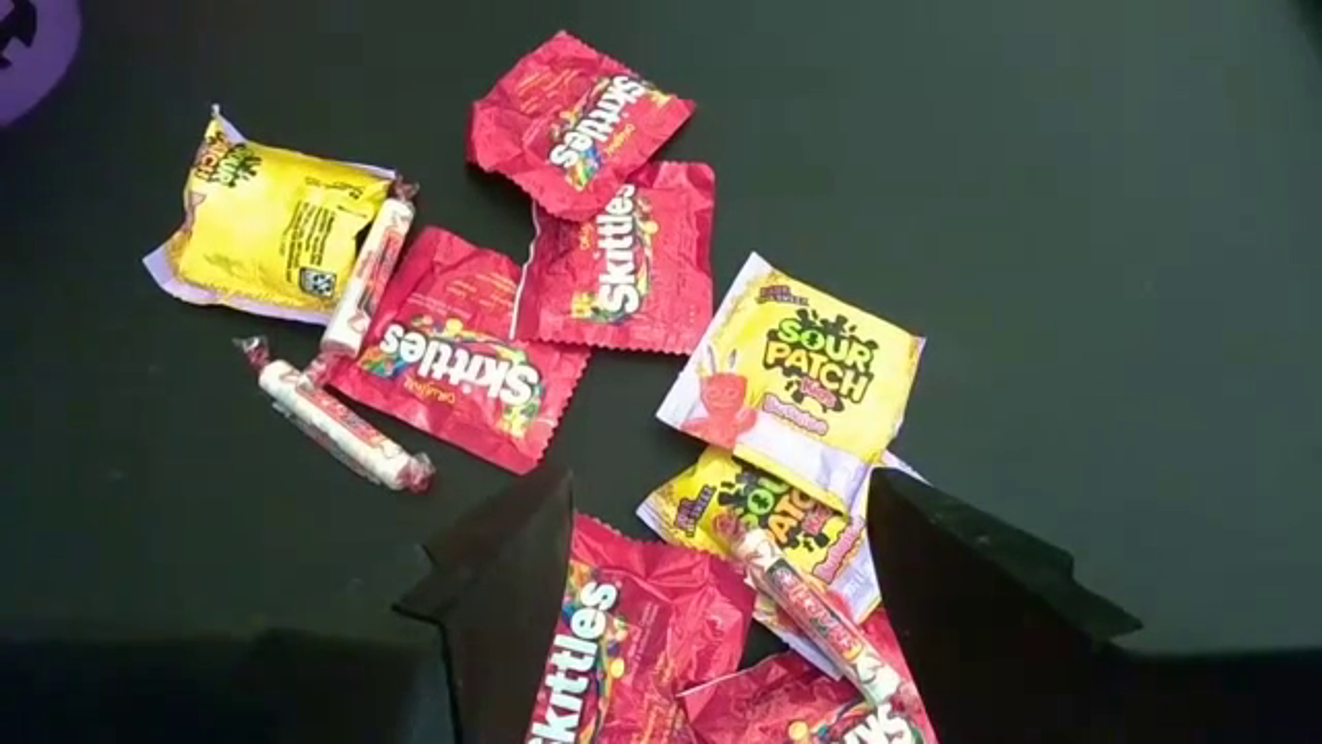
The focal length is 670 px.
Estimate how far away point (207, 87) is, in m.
0.273
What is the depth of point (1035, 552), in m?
0.073
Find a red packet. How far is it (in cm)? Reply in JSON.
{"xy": [575, 120], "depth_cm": 26.8}
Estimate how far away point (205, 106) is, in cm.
27.1
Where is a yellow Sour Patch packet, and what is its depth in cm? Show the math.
Pixel: (796, 379)
Edge pixels: (704, 335), (896, 432)
Span in pixels = sqrt((896 - 704)^2 + (432 - 335)^2) = 215 px
Actual span ≈ 7.5 cm
Depth = focal length * actual span / span in pixels = 670 * 7.5 / 215 = 23.4 cm
